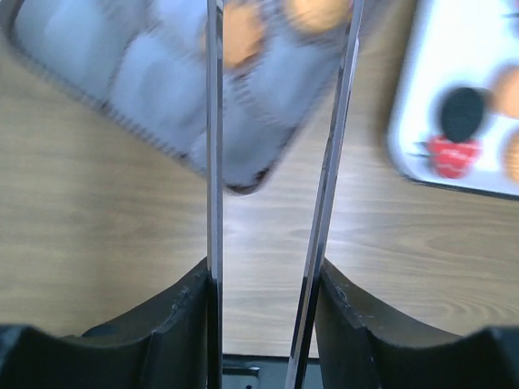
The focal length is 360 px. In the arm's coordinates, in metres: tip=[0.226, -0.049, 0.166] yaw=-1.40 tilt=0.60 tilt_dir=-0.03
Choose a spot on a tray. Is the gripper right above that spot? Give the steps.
Tray: pixel (464, 43)
Spot straight below the gripper: (244, 197)
Error right in the picture ≈ 0.183 m
Error up in the picture ≈ 0.114 m
Picture right, in the arm's axes = (cos(yaw), sin(yaw)) = (cos(-1.40), sin(-1.40)) = (0.170, -0.985)
Picture up, in the arm's axes = (-sin(yaw), cos(yaw)) = (0.985, 0.170)
Move = error right * picture right + error up * picture up = 0.183 * (0.170, -0.985) + 0.114 * (0.985, 0.170) = (0.143, -0.161) m
New position = tip + move = (0.226, -0.049) + (0.143, -0.161) = (0.369, -0.210) m
Distance to move = sqrt(0.143^2 + (-0.161)^2) = 0.215 m
Lined up (within 0.02 m)? 0.215 >= 0.02, so no
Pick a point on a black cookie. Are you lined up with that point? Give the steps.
Black cookie: pixel (462, 109)
Spot straight below the gripper: (244, 197)
Error right in the picture ≈ 0.183 m
Error up in the picture ≈ 0.063 m
Picture right, in the arm's axes = (cos(yaw), sin(yaw)) = (cos(-1.40), sin(-1.40)) = (0.170, -0.985)
Picture up, in the arm's axes = (-sin(yaw), cos(yaw)) = (0.985, 0.170)
Move = error right * picture right + error up * picture up = 0.183 * (0.170, -0.985) + 0.063 * (0.985, 0.170) = (0.093, -0.170) m
New position = tip + move = (0.226, -0.049) + (0.093, -0.170) = (0.319, -0.219) m
Distance to move = sqrt(0.093^2 + (-0.170)^2) = 0.194 m
Lined up (within 0.02 m)? 0.194 >= 0.02, so no
